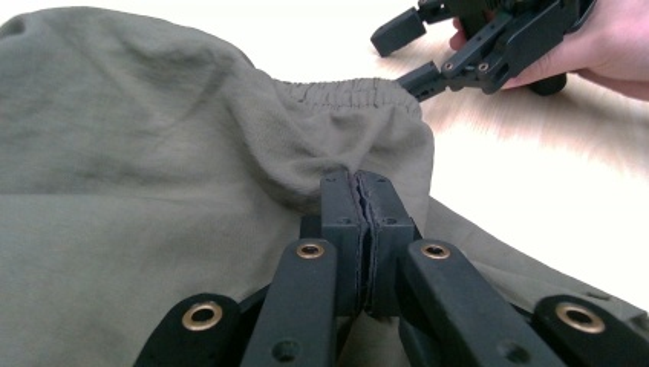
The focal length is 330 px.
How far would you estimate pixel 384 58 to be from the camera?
0.950 ft

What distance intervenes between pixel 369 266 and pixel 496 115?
22.6 cm

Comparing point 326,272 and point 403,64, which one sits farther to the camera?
point 403,64

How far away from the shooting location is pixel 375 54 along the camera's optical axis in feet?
0.958

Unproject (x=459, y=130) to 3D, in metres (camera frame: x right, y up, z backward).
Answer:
(0.101, 0.040, -0.248)

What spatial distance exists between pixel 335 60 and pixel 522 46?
0.461 feet

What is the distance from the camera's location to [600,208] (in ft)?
0.728

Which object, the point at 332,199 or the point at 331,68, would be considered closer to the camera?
the point at 332,199

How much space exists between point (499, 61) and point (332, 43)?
0.482ft

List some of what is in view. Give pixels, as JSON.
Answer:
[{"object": "cloth", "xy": [153, 153]}, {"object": "elastic hem", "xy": [345, 94]}]

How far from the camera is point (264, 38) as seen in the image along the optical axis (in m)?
0.287

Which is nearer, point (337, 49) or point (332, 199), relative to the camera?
point (332, 199)

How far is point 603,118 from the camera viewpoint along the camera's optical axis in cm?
27.1

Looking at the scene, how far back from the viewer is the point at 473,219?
0.208 m

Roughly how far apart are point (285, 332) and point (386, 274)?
0.040 metres

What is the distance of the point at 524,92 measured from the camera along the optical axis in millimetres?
279

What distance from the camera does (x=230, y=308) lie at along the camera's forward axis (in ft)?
0.204

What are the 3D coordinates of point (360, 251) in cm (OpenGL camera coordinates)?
(0.9, -1.8, -8.6)
